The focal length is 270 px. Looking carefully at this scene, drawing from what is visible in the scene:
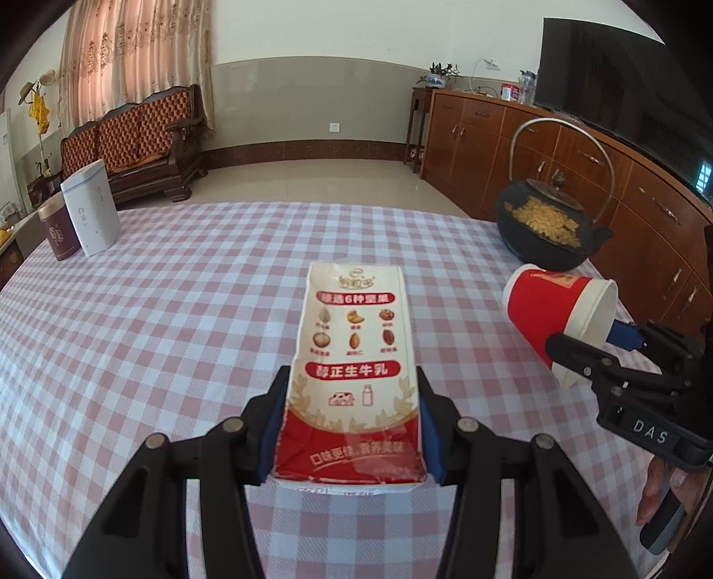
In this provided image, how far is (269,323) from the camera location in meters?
0.20

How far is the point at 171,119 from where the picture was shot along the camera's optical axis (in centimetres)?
142.5

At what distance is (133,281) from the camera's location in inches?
9.05

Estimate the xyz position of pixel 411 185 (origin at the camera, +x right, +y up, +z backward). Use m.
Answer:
(0.460, 0.862, -1.815)

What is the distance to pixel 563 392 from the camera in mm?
161

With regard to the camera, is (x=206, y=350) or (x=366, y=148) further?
(x=366, y=148)

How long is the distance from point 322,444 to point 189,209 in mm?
407

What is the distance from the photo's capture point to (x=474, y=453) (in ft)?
0.20

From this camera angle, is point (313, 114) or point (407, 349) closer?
point (407, 349)

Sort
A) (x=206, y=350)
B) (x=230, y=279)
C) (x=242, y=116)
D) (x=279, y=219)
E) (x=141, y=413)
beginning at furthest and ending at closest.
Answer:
(x=242, y=116), (x=279, y=219), (x=230, y=279), (x=206, y=350), (x=141, y=413)

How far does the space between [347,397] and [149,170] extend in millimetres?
1953

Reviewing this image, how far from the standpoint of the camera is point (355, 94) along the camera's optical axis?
1.81 m

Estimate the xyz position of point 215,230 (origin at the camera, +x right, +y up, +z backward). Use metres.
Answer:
(-0.168, 0.094, -0.307)

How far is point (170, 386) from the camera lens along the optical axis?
154 mm

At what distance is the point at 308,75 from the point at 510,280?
2385 millimetres

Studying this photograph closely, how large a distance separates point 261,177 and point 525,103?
6.206 ft

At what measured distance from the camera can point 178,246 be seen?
0.917 feet
